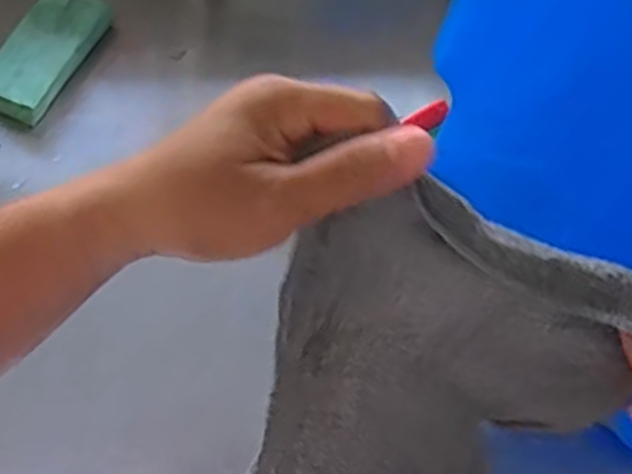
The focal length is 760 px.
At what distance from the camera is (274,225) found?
28.5cm

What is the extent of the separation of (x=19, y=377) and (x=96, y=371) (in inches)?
2.17

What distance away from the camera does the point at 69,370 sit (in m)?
0.53

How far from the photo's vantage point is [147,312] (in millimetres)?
548

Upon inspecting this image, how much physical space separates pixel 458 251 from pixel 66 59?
476 millimetres

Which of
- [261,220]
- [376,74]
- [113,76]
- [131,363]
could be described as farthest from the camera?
[376,74]

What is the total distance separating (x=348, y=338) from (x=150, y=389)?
22.6 cm

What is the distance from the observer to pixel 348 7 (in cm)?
80.4

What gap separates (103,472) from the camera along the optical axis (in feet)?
1.69

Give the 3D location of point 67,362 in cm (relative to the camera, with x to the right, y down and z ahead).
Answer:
(-18.1, 9.1, 53.3)

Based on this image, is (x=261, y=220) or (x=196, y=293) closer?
(x=261, y=220)

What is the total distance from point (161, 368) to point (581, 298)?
323 mm

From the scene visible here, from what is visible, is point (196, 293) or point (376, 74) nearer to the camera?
point (196, 293)

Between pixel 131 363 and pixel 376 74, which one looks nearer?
pixel 131 363

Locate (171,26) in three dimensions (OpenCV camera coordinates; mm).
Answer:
(-153, -221, 774)

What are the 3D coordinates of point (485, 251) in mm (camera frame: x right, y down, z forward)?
(62, 5, 303)

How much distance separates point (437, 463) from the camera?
428 millimetres

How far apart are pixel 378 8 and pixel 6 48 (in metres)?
0.39

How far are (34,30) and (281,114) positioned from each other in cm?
46.6

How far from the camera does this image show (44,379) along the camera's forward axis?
0.53 m

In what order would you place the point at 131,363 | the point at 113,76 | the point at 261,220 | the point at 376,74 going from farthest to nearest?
the point at 376,74
the point at 113,76
the point at 131,363
the point at 261,220

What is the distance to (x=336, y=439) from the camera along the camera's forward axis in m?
0.41

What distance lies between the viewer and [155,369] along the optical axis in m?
0.54
